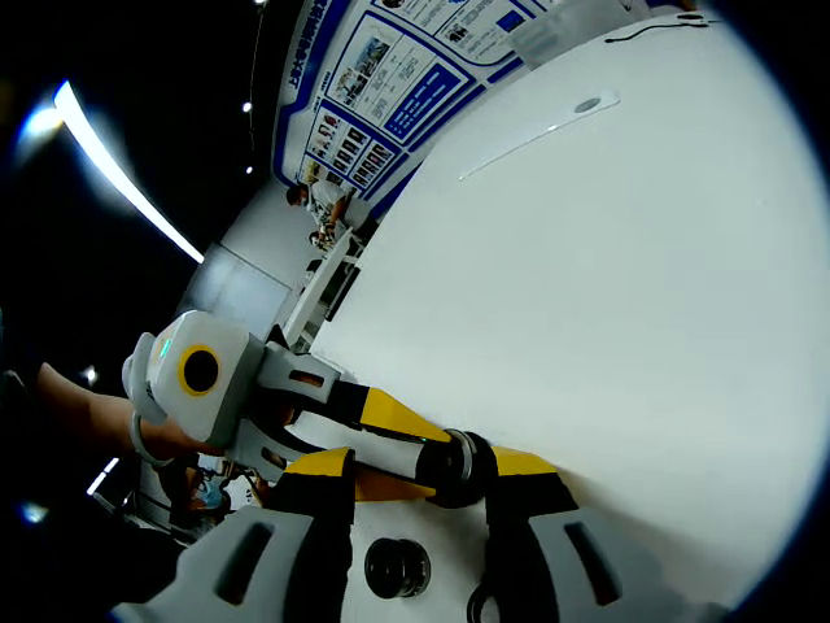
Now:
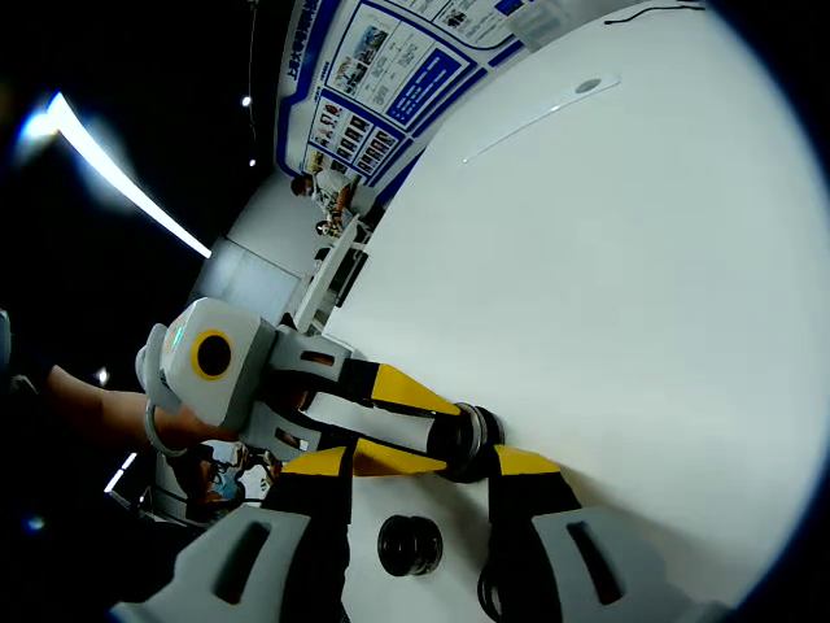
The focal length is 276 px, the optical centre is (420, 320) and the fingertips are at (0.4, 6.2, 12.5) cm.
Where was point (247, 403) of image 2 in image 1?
[233, 419]
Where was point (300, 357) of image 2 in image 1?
[288, 376]
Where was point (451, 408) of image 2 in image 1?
[442, 434]
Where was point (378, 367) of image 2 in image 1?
[367, 391]
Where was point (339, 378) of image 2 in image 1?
[327, 400]
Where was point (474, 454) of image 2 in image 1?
[465, 480]
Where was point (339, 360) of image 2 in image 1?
[328, 381]
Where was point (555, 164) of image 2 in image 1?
[552, 184]
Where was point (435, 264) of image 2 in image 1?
[427, 283]
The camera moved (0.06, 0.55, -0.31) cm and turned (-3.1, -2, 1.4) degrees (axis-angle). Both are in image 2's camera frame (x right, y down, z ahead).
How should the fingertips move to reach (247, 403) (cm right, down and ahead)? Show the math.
Same point in image 1: (233, 419)
Lens distortion: too large to triangulate
Estimated depth ≈ 13.4 cm
Right of the camera ≈ -10.2 cm
Down from the camera ≈ 4.8 cm
Offset = (right, down, depth) − fingertips = (-10.2, 4.8, 13.4) − (0.4, 6.2, 12.5) = (-10.6, -1.4, 0.9) cm
Between the fingers? no
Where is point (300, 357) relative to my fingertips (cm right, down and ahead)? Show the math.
Same point in image 1: (288, 376)
Lens distortion: small
Corrected for the turn = (288, 376) rotated by (3.1, 2, -1.4) degrees = (302, 363)
Disparity in y = 363 − 357 = 6 px, too small to triangulate
Estimated depth ≈ 15.4 cm
Right of the camera ≈ -7.2 cm
Down from the camera ≈ 2.2 cm
Offset = (right, down, depth) − fingertips = (-7.2, 2.2, 15.4) − (0.4, 6.2, 12.5) = (-7.6, -4.0, 2.9) cm
Between the fingers? no
